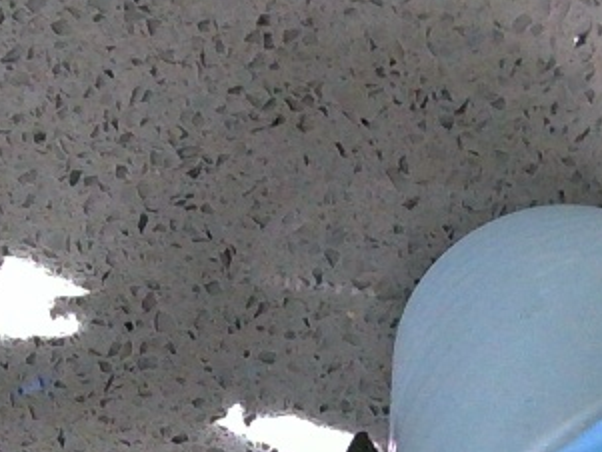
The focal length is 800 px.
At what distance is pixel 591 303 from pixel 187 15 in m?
0.083

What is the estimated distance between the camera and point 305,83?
14.0 centimetres

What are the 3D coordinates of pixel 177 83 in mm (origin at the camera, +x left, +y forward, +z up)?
(21, 136, 23)

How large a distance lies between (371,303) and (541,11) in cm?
6.0

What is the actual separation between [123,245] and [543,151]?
0.255 feet

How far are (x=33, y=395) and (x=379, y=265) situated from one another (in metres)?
0.065

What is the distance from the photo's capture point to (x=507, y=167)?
14.8 centimetres

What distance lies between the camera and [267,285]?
142 mm

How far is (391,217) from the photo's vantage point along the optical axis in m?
0.145

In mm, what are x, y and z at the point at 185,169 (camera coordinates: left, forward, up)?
(20, 138, 9)

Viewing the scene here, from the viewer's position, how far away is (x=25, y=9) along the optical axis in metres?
0.131

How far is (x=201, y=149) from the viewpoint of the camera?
13.8 centimetres

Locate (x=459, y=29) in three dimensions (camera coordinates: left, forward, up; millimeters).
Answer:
(-28, 144, 34)

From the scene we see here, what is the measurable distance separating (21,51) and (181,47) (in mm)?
25

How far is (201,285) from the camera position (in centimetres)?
14.0

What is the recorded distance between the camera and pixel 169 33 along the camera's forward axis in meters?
0.135

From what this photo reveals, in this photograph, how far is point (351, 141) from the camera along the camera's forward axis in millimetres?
142

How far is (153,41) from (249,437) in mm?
71
